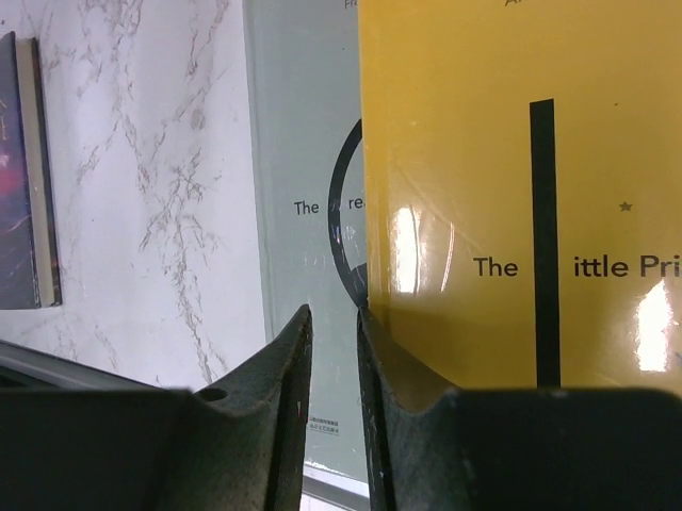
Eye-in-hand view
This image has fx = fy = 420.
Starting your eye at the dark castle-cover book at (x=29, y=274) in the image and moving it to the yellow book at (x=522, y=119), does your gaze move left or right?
right
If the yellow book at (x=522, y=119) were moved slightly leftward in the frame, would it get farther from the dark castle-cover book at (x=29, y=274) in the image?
no
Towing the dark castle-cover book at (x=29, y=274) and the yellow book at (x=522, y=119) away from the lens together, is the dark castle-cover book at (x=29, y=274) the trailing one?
no
